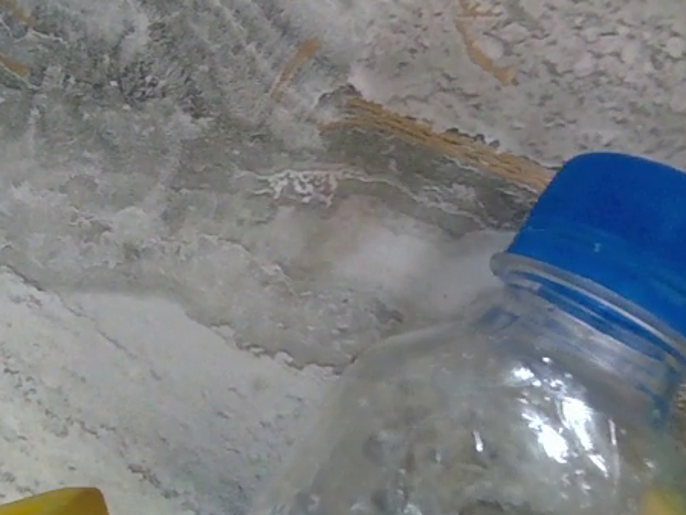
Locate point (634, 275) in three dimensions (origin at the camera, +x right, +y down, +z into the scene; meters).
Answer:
(0.036, 0.002, 0.072)

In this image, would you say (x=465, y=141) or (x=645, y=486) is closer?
(x=645, y=486)

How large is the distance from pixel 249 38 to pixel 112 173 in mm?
34

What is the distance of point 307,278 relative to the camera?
107 mm

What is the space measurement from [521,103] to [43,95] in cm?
8.5

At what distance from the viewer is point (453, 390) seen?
7.4cm

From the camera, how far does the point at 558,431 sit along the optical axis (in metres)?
0.070

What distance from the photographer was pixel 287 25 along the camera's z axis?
0.355 ft

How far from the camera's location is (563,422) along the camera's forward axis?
7.0 centimetres

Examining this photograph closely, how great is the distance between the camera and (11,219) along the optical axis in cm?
11.0

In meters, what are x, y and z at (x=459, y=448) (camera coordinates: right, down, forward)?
(0.014, 0.022, 0.068)

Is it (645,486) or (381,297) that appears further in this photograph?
(381,297)

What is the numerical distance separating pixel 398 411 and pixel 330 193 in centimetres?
4.6

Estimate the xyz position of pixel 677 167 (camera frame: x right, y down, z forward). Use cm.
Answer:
(5.8, -1.6, 10.3)

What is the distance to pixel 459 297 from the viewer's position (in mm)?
105

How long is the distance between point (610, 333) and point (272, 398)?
0.192ft

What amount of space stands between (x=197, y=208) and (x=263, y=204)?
0.039ft

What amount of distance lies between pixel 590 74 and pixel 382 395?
0.225ft

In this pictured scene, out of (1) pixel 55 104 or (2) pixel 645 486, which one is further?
(1) pixel 55 104

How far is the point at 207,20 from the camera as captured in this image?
4.29 inches

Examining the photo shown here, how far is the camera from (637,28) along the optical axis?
0.104 meters
